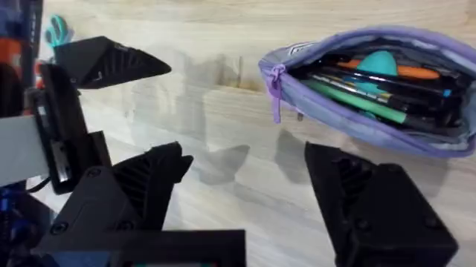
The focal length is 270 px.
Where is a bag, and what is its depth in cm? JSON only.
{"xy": [372, 81], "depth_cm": 27.6}
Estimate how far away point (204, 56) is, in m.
0.428
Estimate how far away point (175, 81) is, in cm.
45.7
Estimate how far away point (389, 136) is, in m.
0.225
